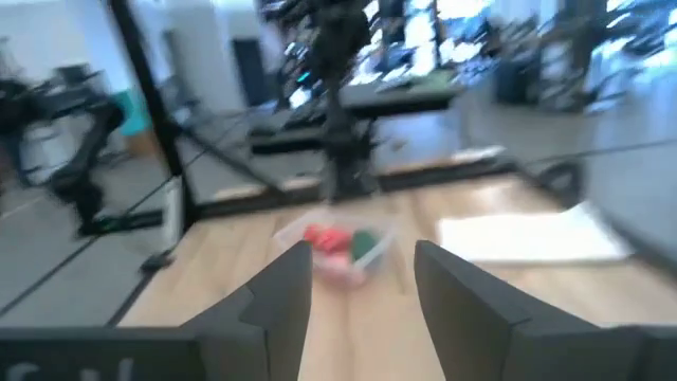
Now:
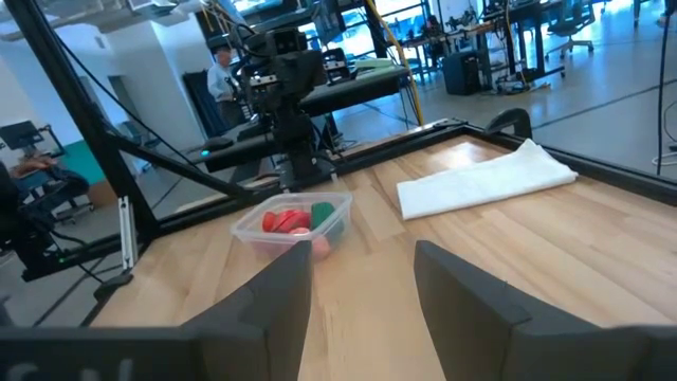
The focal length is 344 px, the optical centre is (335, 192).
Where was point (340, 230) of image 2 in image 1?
[378, 263]
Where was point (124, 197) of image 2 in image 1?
[173, 179]
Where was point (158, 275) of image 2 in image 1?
[197, 264]
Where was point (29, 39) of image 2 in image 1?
[113, 21]
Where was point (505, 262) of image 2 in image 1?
hidden
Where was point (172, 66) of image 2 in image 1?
[222, 29]
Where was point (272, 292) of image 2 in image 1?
on the gripper
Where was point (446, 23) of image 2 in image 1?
[505, 28]
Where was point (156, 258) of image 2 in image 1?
[196, 245]
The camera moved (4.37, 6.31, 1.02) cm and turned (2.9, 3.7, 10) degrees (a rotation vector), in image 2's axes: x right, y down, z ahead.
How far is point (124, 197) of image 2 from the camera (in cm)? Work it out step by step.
In image 1: (173, 179)
Lens distortion: small
Without the rotation = (173, 179) rotated by (-2.9, -3.7, -10) degrees = (147, 227)
Parallax in y = 227 - 197 = 30 px
Pixels from centre = 227 - 192 = 35 px
Depth = (focal length · move down - pixels from centre · move ahead) / parallax = (344 · 6.31 - 35 · 1.02) / 30 = (2170.64 - 35.7) / 30 = 2134.94 / 30 = 71.2 cm
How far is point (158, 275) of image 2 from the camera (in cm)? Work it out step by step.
In image 1: (197, 264)
Lens distortion: small
Without the rotation = (197, 264) rotated by (-2.9, -3.7, -10) degrees = (185, 311)
Parallax in y = 311 - 275 = 36 px
Pixels from centre = 311 - 192 = 119 px
Depth = (focal length · move down - pixels from centre · move ahead) / parallax = (344 · 6.31 - 119 · 1.02) / 36 = (2170.64 - 121.38) / 36 = 2049.26 / 36 = 56.9 cm
